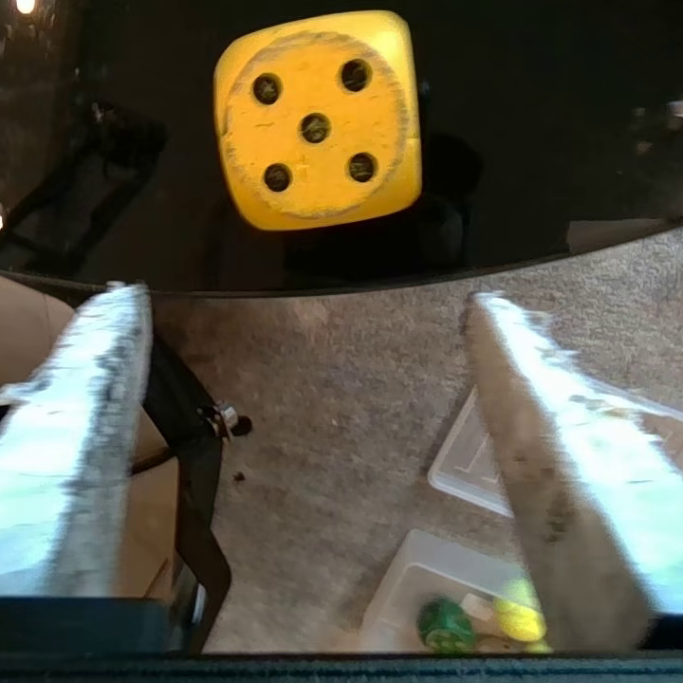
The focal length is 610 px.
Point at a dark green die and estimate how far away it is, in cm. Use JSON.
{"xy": [445, 624], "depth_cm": 72.6}
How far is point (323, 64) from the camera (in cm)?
15.4
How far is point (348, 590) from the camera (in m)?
0.796
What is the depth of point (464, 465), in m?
0.701
